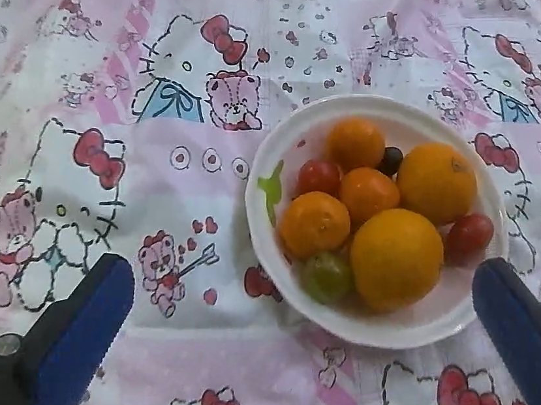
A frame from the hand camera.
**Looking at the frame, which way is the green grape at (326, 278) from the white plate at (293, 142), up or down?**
down

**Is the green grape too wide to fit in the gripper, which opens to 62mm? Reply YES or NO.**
NO

